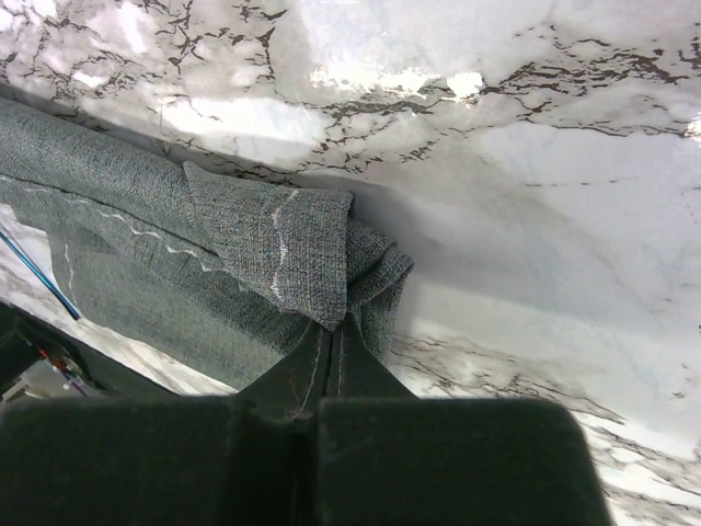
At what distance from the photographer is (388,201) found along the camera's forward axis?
0.14m

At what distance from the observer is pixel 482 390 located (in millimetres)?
180

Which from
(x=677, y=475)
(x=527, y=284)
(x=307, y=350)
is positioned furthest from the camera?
(x=677, y=475)

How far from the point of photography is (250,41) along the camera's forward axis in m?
0.13

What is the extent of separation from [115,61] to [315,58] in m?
0.09

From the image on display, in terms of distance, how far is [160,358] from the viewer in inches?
14.29

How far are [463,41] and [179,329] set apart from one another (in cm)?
23.2

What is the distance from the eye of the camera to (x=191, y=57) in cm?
14.2

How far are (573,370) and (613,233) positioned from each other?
0.192 feet

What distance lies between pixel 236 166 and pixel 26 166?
126 mm

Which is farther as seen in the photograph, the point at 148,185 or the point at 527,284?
the point at 148,185

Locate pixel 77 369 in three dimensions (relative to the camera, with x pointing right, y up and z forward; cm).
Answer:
(-33.4, -12.6, 51.4)

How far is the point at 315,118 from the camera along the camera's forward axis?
0.13m

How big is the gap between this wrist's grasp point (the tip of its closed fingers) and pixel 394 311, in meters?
0.03

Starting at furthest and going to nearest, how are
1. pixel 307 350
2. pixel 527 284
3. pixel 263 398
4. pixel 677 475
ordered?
1. pixel 677 475
2. pixel 527 284
3. pixel 307 350
4. pixel 263 398

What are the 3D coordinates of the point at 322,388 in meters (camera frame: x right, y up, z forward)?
(-0.006, -0.024, 0.083)

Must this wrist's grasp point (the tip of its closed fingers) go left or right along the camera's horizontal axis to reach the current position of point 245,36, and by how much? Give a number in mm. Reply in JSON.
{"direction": "left", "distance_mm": 26}

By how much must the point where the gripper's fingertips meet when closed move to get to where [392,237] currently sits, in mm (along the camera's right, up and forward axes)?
(20, 29, 1)

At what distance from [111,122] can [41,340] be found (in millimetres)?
453

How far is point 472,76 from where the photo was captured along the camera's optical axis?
105mm

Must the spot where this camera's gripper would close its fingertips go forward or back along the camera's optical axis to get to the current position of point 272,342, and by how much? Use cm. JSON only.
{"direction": "forward", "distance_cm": 4.6}

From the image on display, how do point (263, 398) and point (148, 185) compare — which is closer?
point (263, 398)

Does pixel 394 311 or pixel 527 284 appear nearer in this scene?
pixel 527 284

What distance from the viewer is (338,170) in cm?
14.3

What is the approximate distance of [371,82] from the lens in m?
0.12

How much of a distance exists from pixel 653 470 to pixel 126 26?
25.1 cm

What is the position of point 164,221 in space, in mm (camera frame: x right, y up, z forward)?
(-81, 19, 185)
